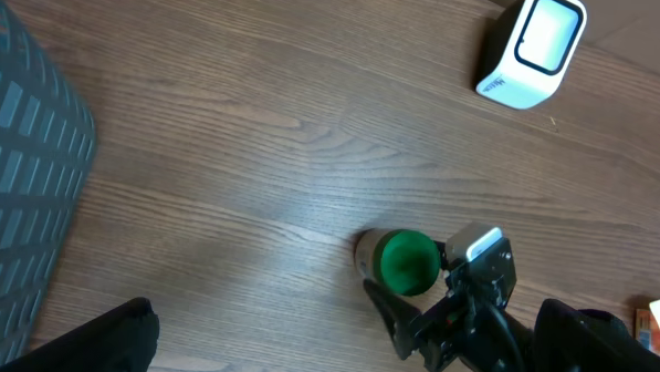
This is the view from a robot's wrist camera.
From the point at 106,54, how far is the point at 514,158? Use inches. About 20.5 inches apart.
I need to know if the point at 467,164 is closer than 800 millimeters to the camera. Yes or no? Yes.
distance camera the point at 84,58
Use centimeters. Approximately 38.3 centimeters.
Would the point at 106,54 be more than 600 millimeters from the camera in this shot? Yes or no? No.
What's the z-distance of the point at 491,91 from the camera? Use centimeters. 47.8 centimeters or so.
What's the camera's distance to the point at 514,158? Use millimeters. 497 millimeters.
